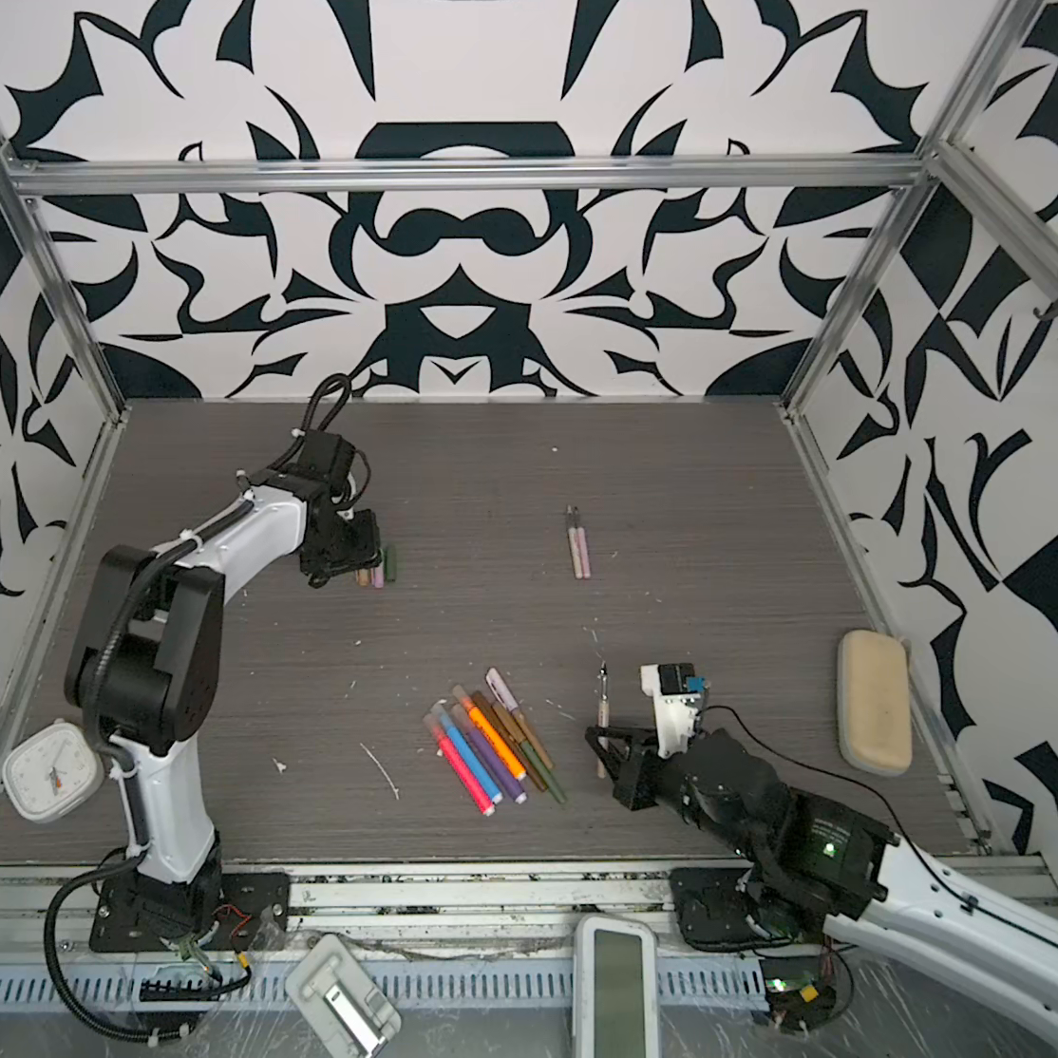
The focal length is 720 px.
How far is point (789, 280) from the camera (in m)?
1.105
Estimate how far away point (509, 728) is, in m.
0.868
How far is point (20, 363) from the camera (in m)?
1.012
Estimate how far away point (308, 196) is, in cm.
99.4
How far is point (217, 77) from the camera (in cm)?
86.9
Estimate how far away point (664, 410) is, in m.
1.257
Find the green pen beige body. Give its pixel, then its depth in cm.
(571, 536), 105.5 cm
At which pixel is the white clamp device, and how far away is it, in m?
(327, 986), 0.690 m
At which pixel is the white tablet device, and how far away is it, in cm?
(616, 957), 68.9 cm
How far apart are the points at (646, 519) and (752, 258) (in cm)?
41.9
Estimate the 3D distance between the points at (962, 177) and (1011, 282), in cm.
15.3
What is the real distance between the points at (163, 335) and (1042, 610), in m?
1.230
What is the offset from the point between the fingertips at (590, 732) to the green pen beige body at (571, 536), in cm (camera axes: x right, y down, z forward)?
2.8, -20.1, 24.2
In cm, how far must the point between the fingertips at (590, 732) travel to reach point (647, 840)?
13.1
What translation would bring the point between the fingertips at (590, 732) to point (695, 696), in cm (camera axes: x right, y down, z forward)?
8.6, -6.8, -8.7
